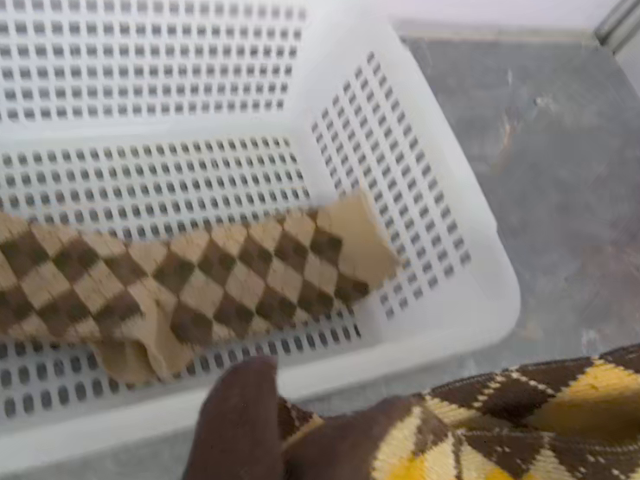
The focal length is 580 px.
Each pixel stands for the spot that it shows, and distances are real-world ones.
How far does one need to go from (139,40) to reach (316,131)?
0.494ft

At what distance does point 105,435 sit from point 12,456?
35 millimetres

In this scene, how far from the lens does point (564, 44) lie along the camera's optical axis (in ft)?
2.360

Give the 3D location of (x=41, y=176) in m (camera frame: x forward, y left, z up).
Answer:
(0.383, 0.191, 0.040)

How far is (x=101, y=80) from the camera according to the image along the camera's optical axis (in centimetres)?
38.9

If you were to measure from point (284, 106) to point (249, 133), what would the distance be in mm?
36

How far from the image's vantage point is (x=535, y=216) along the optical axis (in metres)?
0.557

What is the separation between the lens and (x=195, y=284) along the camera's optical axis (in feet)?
1.209

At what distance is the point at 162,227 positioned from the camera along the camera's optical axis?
39.6 cm

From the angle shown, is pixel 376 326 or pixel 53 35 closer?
pixel 53 35

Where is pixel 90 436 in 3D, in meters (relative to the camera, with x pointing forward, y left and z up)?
(0.219, 0.092, -0.073)

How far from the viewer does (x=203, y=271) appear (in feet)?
1.229

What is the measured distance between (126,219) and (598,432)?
30.6 centimetres

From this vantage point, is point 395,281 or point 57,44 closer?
point 57,44

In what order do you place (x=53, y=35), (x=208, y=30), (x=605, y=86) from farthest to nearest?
(x=605, y=86), (x=208, y=30), (x=53, y=35)

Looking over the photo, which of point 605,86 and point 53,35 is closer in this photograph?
point 53,35

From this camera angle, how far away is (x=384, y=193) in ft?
1.381

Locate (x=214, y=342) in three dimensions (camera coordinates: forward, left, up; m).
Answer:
(0.363, 0.069, -0.061)

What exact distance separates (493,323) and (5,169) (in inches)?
12.57

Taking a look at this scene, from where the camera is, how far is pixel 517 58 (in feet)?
2.213

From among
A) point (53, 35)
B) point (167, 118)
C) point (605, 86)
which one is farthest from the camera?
point (605, 86)

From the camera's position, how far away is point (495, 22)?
71.5cm

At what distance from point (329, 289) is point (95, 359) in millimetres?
161
